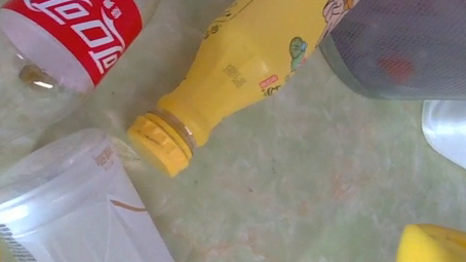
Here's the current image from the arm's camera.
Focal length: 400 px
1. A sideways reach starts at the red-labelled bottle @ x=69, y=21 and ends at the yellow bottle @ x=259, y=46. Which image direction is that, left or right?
right
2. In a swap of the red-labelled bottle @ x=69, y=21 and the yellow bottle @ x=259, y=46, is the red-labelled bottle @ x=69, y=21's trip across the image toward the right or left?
right
